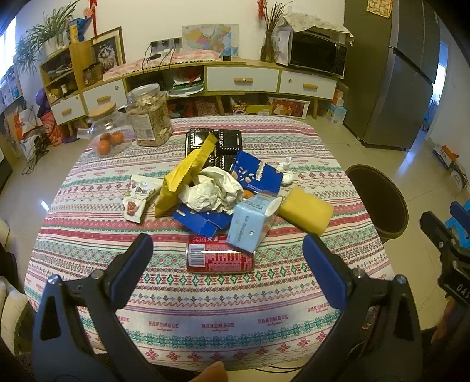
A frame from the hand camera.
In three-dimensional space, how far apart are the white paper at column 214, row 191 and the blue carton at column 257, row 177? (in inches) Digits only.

3.4

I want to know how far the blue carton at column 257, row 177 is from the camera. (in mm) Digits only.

302

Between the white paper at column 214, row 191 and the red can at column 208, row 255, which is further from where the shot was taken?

white paper

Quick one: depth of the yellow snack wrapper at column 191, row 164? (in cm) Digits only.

23.5

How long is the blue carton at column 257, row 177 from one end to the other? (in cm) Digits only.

9.2

